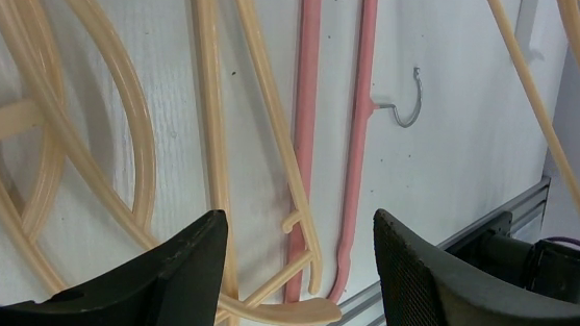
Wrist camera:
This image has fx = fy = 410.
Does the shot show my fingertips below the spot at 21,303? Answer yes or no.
No.

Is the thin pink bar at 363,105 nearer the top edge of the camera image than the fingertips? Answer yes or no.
Yes.

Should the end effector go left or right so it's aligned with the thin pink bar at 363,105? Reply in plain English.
To center on the thin pink bar at 363,105, the arm must translate right.

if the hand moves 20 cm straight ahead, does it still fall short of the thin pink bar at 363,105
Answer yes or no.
no

